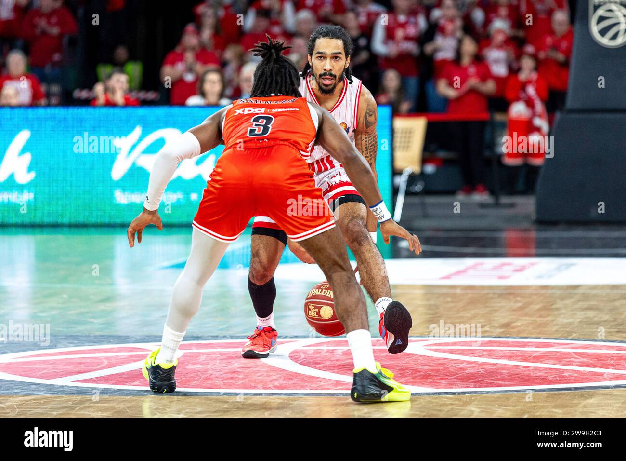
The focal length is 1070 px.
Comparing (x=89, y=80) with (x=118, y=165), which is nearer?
(x=118, y=165)

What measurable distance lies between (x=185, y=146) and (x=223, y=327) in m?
2.59

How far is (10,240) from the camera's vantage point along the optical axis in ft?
45.7

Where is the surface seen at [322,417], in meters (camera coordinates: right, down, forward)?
(0.05, 0.87, 4.99)

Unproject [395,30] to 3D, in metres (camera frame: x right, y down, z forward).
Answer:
(1.43, -3.48, 18.58)

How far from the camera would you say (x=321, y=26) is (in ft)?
22.7

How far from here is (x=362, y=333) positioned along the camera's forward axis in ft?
17.9

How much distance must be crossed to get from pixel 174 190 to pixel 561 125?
17.9ft

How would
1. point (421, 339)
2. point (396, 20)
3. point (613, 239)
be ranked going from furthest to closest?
point (396, 20)
point (613, 239)
point (421, 339)

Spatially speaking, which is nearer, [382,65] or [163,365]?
[163,365]

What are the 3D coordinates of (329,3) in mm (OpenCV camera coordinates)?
(300, -4105, 19281)

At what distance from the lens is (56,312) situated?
863cm

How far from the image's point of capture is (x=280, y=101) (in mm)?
5770

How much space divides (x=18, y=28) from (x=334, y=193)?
47.8 ft

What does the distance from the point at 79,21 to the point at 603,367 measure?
50.9ft

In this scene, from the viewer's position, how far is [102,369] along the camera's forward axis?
6371 mm

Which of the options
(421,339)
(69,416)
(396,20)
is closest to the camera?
(69,416)

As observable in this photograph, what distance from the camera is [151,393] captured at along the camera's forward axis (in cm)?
563

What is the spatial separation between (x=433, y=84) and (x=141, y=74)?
5.42m

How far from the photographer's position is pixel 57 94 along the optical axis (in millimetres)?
19312

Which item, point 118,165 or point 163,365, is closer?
point 163,365

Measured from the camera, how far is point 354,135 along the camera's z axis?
712cm
